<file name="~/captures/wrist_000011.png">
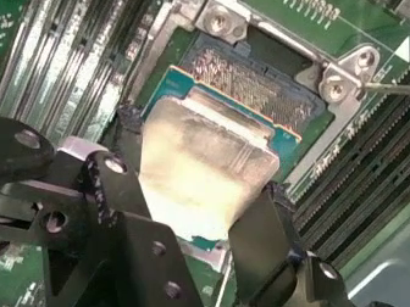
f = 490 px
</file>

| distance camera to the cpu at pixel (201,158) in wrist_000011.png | 14.5 centimetres |
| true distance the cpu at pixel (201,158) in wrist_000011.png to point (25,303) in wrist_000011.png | 13.3 centimetres |
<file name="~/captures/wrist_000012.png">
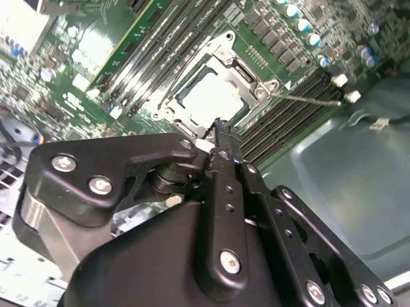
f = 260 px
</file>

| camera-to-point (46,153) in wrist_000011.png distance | 10.4 centimetres |
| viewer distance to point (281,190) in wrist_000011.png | 15.4 centimetres |
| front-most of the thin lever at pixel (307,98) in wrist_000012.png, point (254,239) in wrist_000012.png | Point (254,239) in wrist_000012.png |
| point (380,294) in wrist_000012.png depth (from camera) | 8.1 centimetres |
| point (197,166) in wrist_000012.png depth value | 11.4 centimetres |
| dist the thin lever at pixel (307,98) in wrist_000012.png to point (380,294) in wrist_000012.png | 17.4 centimetres |
